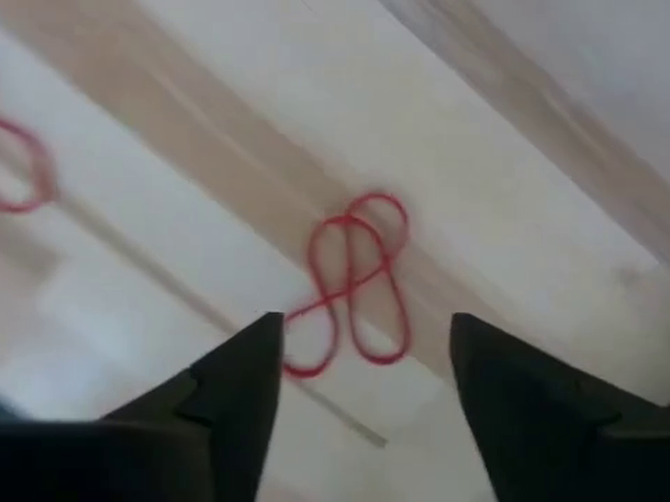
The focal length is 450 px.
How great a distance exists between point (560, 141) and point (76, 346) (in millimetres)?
212

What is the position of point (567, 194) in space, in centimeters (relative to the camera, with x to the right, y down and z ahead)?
(8.5, -2.1, 16.7)

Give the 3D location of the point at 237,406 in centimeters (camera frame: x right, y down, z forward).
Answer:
(-1.5, 2.4, 7.0)

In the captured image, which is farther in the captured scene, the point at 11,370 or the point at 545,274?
the point at 11,370

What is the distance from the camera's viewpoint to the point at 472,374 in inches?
3.65

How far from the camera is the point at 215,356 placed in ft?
0.259

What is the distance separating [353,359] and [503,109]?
112 mm

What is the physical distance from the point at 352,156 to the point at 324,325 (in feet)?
0.226

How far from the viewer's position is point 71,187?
17.4 cm

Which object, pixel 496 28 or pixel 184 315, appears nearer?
pixel 496 28

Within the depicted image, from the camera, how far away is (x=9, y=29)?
158 mm

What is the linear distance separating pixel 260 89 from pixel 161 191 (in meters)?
0.055

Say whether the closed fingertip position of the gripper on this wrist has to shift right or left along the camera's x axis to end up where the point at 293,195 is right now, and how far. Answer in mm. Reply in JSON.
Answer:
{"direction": "left", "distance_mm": 23}

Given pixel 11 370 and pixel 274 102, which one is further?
pixel 11 370

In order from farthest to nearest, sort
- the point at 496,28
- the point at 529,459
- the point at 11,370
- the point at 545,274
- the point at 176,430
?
the point at 11,370 → the point at 545,274 → the point at 496,28 → the point at 529,459 → the point at 176,430

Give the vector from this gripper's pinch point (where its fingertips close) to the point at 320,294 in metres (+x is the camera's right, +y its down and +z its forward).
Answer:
(-0.014, -0.001, 0.073)

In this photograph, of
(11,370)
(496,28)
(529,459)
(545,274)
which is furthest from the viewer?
(11,370)

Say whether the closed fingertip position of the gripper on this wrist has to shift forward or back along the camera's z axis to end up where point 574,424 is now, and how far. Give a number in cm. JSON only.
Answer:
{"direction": "back", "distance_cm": 4.8}

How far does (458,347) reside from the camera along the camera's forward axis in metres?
0.101

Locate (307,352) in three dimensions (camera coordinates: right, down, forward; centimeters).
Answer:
(-1.2, 4.2, 19.0)

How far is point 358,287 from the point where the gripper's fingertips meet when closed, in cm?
7.1

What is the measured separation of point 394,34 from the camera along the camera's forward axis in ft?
0.504

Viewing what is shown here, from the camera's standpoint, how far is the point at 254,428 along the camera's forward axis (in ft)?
0.261

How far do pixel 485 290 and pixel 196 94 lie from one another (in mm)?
132

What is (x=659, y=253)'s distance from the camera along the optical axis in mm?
171

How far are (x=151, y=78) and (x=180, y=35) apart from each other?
19mm

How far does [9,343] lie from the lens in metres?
0.196
